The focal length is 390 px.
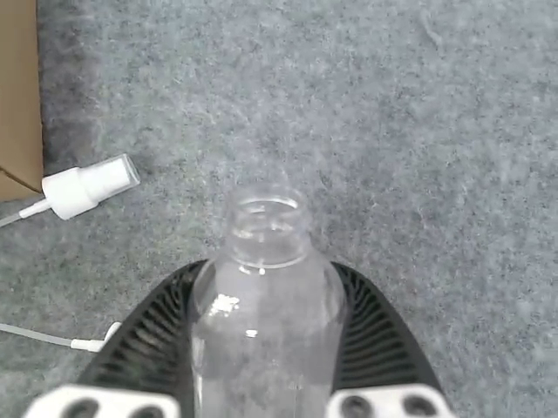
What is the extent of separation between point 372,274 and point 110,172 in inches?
5.89

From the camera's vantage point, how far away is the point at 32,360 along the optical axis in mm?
192

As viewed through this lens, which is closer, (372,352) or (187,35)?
(372,352)

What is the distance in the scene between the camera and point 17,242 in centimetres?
20.8

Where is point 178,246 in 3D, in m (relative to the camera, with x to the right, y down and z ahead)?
(-0.059, 0.020, 0.213)

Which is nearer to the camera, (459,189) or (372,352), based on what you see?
(372,352)

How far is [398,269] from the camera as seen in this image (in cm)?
21.8

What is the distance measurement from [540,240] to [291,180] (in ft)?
0.487

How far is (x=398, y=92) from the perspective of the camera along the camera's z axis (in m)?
0.250

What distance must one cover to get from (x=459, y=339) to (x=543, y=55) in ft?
0.653

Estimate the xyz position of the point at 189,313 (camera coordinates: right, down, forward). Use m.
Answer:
(-0.027, 0.029, 0.109)

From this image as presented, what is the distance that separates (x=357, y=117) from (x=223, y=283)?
0.532 feet

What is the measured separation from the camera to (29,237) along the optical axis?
20.9cm

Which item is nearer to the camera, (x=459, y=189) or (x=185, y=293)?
(x=185, y=293)

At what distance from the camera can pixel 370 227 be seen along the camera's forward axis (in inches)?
8.79

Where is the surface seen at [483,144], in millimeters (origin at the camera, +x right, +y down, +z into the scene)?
(121, -40, 243)

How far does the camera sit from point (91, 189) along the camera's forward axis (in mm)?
201

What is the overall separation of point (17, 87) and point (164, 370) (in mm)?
186

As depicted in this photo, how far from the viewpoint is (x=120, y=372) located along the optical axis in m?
0.083

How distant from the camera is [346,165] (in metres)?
0.233

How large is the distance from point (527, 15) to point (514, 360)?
230 mm
